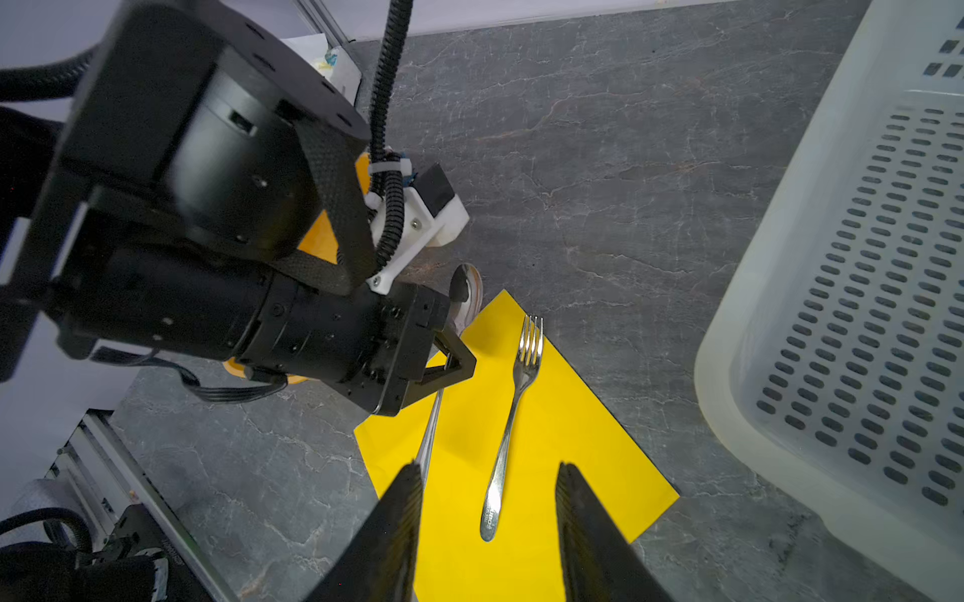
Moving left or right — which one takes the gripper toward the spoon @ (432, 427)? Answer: left
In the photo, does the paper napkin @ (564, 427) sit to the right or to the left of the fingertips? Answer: right
